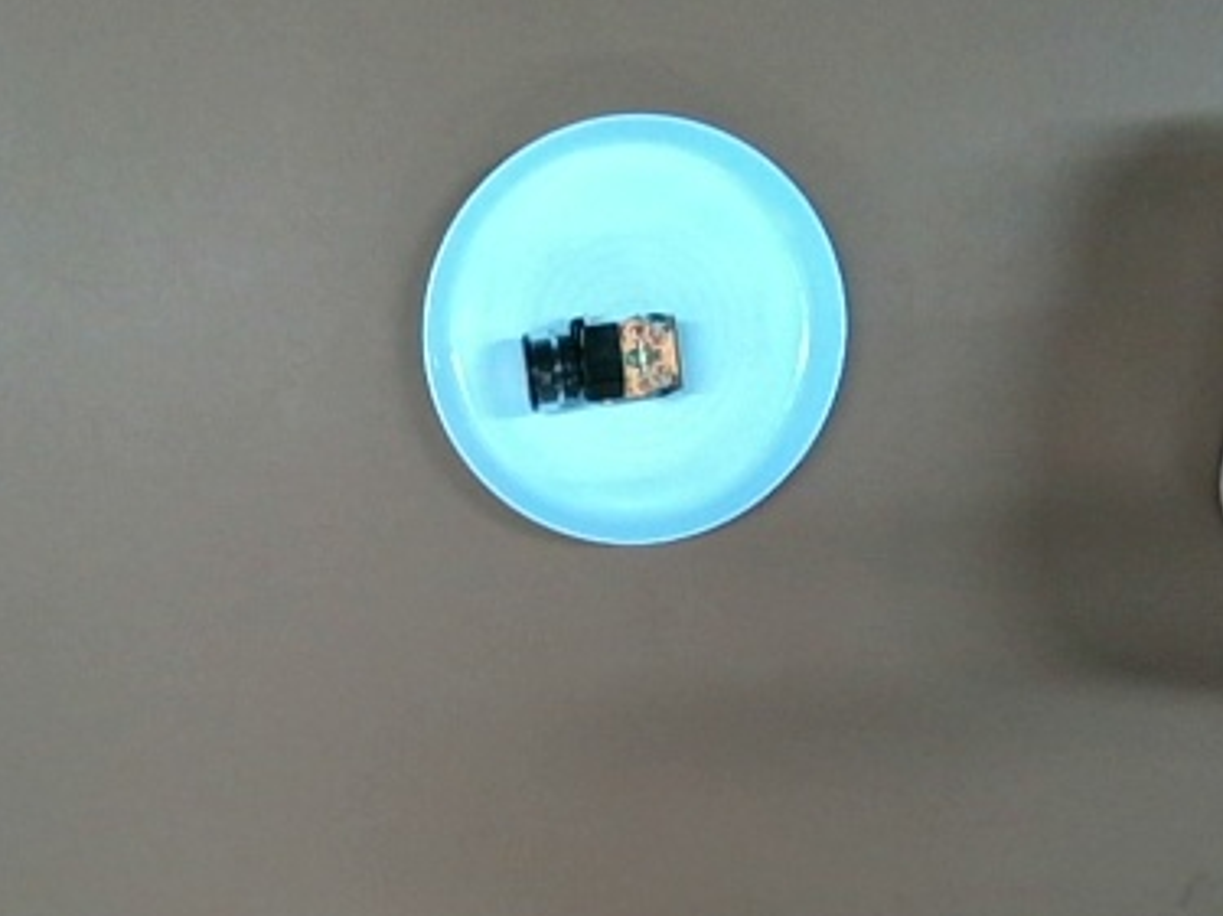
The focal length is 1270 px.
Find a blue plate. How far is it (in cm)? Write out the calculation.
Position in the image: (614, 216)
Opposite edges: (635, 115), (635, 542)
Size in the image = 542 − 115 = 427 px
Actual size ≈ 18.7 cm
Depth = focal length × actual size / size in the image = 1270 × 18.7 / 427 = 55.6 cm
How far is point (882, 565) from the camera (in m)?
0.595
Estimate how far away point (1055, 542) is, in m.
0.593
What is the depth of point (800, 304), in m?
0.565
